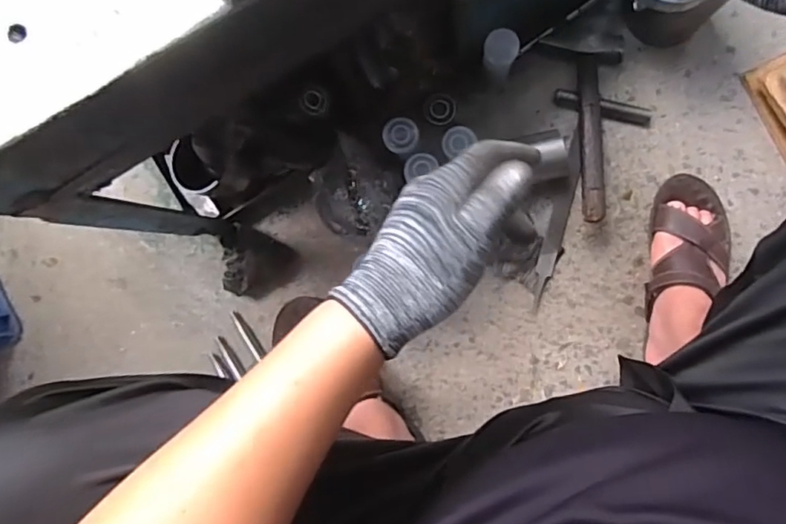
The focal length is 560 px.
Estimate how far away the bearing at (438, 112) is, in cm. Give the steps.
Edges: (423, 110), (456, 109)
True size ≈ 4.8 cm
Size in the image = √((456 - 423)² + (110 - 109)²) = 33 px
Depth = focal length · true size / size in the image = 560 · 4.8 / 33 = 81.5 cm
